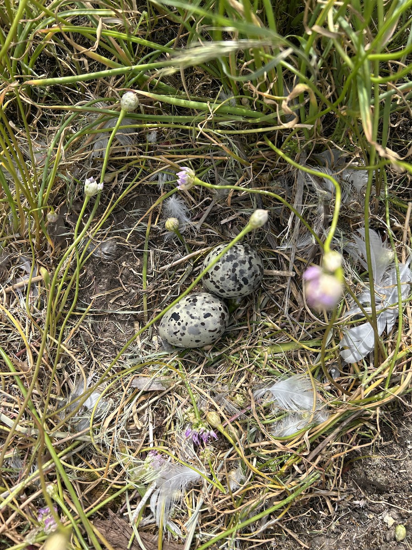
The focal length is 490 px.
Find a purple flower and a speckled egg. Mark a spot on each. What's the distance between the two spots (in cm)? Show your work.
Purple flower: pixel (321, 288), depth ≈ 22.1 cm
Speckled egg: pixel (194, 321), depth ≈ 36.1 cm
Offset in the image plane ≈ 6.6 cm
Depth offset = 36.1 - 22.1 = 14.0 cm
Distance = √(offset in the image plane² + depth offset²) = √(6.6² + 14.0²) = 15.5 cm
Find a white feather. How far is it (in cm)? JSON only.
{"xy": [170, 492], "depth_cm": 35.1}
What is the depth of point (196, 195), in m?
0.382
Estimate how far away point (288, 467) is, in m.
0.344
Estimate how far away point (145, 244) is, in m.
0.387
